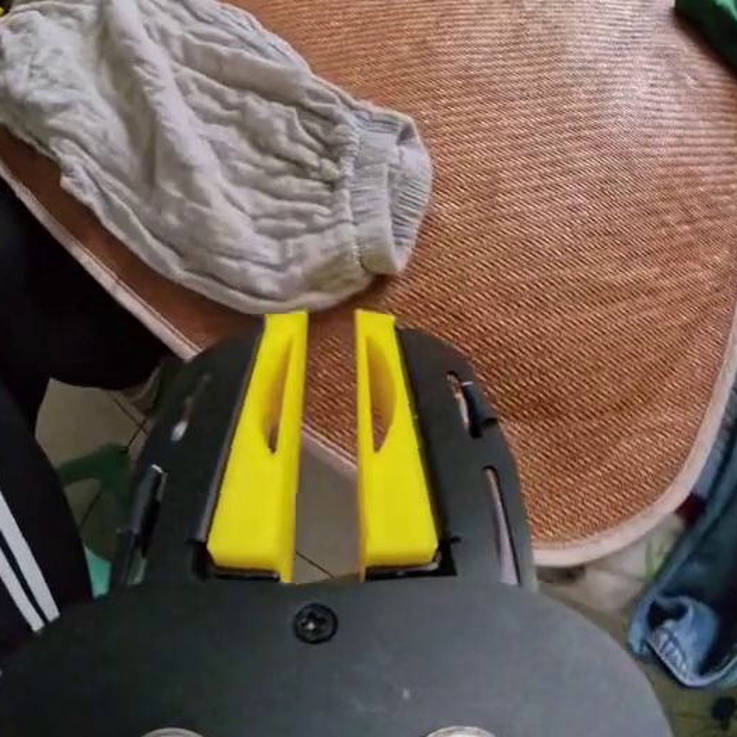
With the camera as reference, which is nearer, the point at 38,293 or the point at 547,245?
the point at 547,245

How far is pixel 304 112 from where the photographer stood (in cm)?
21.1

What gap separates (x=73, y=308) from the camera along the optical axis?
333mm

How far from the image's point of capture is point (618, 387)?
20.1 centimetres

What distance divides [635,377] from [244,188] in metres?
0.259

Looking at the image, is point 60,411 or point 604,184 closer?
point 604,184

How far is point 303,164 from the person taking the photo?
0.693ft

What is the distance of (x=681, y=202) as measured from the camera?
0.209 metres

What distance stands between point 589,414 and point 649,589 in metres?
0.138

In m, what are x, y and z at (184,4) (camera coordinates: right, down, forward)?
(-0.152, -0.299, 0.214)

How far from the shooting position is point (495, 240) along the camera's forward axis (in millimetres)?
211

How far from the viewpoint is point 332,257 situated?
20.5 cm

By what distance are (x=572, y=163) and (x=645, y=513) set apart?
217mm

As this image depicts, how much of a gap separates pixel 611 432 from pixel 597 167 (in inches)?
6.56

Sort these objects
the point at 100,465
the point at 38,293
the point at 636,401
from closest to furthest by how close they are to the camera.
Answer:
the point at 636,401
the point at 38,293
the point at 100,465

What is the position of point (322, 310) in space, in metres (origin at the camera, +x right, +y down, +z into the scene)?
(-0.025, -0.032, 0.216)

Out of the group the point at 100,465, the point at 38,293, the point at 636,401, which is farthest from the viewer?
the point at 100,465

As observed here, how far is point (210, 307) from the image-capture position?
0.221 metres

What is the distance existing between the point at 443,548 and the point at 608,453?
18.2cm

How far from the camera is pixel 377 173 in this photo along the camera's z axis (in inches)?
8.17

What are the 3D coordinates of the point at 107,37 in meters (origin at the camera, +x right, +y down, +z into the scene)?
(-0.221, -0.276, 0.210)

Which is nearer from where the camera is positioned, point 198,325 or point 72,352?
point 198,325
